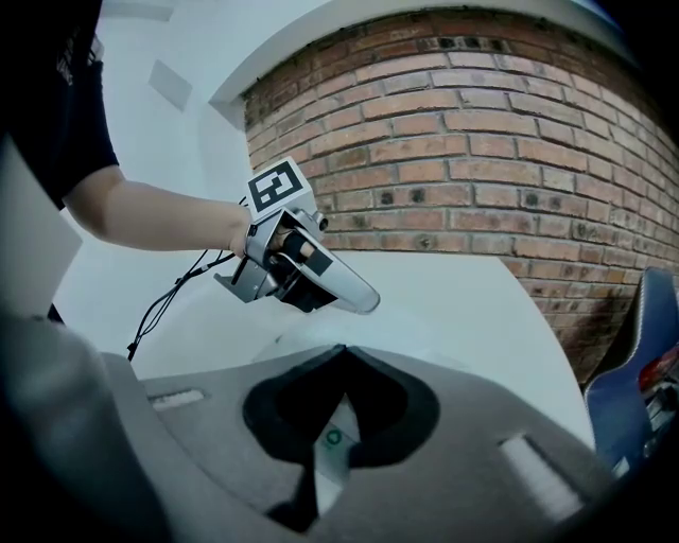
Find the depth of pixel 267,265. Use millimeters. Answer: 158 millimeters
distance camera pixel 301,180
Use millimeters. Answer: 146 millimeters
Between pixel 337,244 and pixel 313,161, what's the distance (millimeters)? Answer: 276 millimeters
